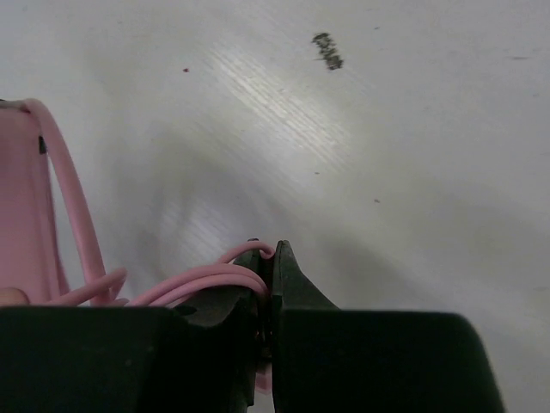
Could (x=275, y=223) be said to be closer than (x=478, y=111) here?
No

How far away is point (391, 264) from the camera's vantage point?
9.02 inches

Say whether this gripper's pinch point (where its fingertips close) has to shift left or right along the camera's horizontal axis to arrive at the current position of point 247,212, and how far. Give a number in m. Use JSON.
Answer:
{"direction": "left", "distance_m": 0.021}

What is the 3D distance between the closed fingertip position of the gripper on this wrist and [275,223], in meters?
0.100

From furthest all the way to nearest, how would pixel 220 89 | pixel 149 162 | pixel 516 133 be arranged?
pixel 149 162 > pixel 220 89 > pixel 516 133

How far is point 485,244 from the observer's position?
8.35 inches

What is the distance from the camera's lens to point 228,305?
78 millimetres

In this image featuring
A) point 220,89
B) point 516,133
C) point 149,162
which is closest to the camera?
point 516,133

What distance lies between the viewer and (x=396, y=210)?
225 millimetres

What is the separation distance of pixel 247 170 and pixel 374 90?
105 mm

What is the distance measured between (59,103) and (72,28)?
0.064 metres

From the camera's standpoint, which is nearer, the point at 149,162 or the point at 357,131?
the point at 357,131

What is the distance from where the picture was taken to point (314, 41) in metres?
0.231

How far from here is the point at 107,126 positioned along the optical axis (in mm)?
283

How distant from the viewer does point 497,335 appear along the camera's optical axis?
0.214m

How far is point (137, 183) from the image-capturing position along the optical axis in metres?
0.280

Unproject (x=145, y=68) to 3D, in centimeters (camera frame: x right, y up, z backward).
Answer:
(-11.0, 10.9, -26.9)

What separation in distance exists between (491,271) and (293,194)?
138 mm

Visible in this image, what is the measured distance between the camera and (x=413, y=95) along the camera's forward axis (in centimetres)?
21.7

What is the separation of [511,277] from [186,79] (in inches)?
10.47

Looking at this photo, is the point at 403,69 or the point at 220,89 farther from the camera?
the point at 220,89

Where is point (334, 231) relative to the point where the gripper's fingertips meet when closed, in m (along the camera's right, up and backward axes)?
(0.043, 0.000, -0.089)

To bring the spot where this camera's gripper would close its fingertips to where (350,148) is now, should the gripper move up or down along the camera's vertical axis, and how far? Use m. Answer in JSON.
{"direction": "up", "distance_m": 0.057}

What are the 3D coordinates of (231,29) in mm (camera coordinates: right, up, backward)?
(-38, 128, -247)

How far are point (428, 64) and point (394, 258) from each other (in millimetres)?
127

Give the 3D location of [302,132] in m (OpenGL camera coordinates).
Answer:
(0.014, 0.051, -0.239)

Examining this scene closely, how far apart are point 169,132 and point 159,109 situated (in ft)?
0.067
